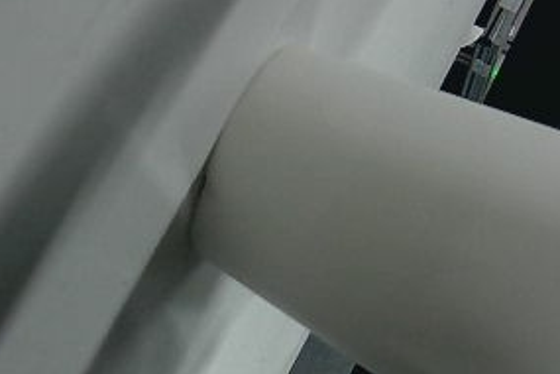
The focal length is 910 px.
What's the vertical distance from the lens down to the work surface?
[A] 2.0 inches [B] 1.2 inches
[A]
